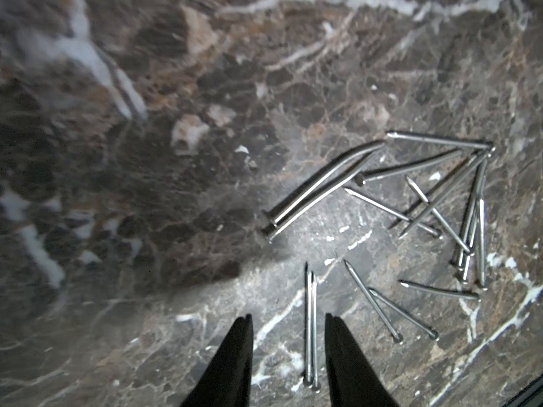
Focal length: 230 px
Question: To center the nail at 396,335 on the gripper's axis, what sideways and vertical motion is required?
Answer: It's 7.2 centimeters to the right and 5.9 centimeters down.

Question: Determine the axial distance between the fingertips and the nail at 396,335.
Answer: 3.6 centimeters ahead.

